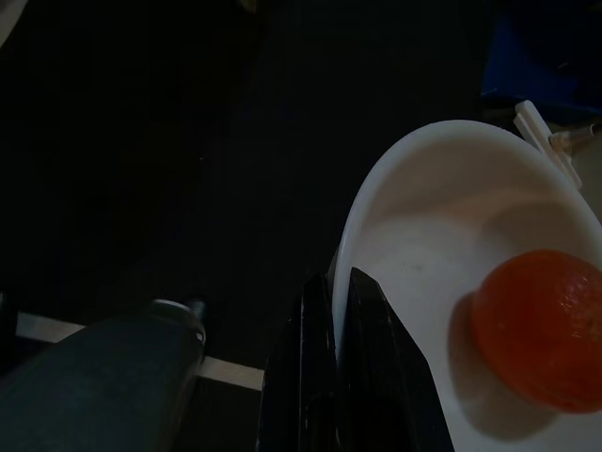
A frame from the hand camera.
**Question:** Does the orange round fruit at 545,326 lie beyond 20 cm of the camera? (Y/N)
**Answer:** N.

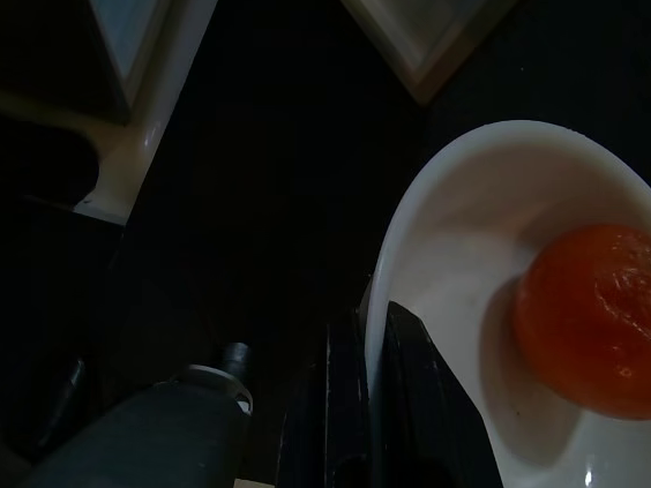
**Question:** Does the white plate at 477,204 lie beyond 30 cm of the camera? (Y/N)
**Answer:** N.

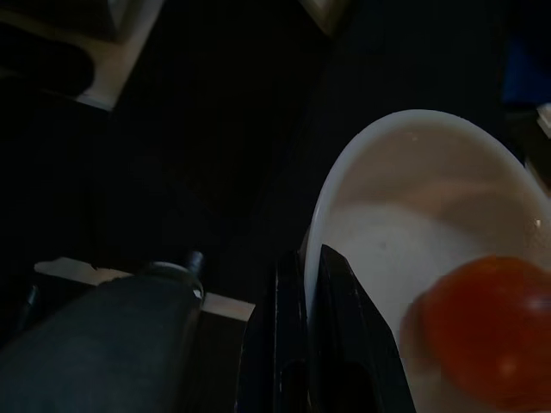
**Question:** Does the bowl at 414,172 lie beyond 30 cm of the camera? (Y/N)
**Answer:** N.

